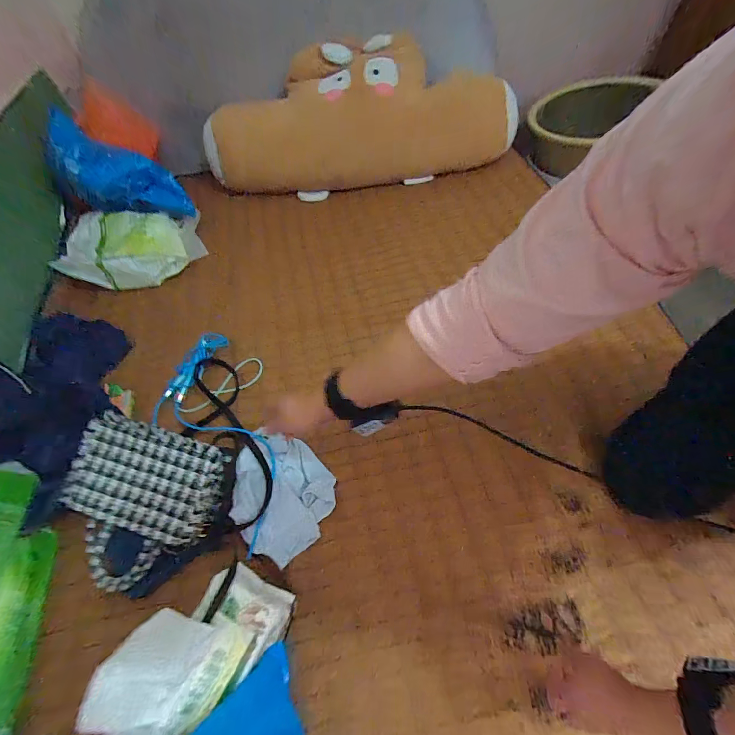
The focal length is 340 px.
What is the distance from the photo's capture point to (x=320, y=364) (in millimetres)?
788

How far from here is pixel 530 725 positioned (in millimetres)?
441

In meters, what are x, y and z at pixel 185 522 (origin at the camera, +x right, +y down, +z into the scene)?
(-0.294, 0.251, 0.551)

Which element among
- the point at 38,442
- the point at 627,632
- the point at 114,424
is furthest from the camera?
the point at 38,442

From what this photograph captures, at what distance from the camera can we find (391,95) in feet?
3.660

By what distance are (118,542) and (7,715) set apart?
22.2 centimetres

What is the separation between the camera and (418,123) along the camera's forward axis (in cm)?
132.1

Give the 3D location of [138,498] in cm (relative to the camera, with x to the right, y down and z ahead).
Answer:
(-38.0, 21.7, 56.5)

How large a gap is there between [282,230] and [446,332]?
872 mm

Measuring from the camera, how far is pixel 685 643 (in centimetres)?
47.8

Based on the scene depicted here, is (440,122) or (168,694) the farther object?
(440,122)

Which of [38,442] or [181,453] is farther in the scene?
[38,442]

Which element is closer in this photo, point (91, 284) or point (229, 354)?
point (229, 354)

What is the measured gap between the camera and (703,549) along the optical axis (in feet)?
1.764

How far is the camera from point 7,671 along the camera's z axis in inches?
18.95

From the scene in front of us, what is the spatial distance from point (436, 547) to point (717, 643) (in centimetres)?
39.3

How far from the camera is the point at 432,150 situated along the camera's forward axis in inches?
59.59

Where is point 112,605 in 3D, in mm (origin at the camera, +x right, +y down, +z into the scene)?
(-410, 381, 548)

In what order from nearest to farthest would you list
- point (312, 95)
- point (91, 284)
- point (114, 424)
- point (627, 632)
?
point (627, 632), point (114, 424), point (91, 284), point (312, 95)

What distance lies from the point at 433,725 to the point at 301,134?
158.9 centimetres

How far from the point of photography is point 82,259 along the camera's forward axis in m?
0.932

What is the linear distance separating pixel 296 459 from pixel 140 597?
1.051 ft

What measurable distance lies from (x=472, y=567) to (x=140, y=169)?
47.97 inches
